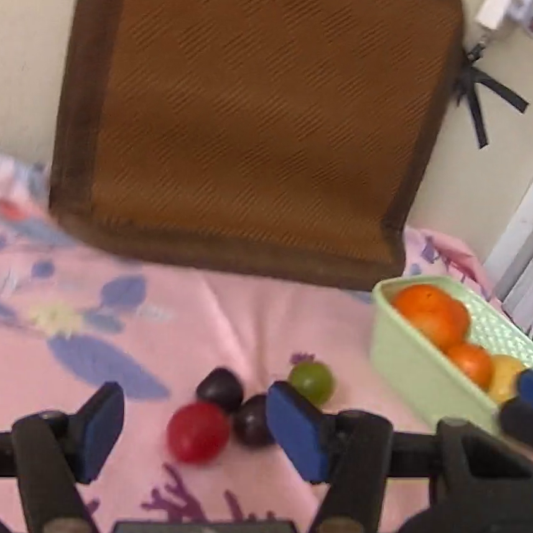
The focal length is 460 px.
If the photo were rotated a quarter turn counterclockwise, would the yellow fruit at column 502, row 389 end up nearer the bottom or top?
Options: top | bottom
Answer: top
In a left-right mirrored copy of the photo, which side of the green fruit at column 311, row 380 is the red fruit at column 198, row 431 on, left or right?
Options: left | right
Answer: right
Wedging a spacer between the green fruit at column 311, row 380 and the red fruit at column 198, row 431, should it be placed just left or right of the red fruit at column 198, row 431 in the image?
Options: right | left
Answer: right
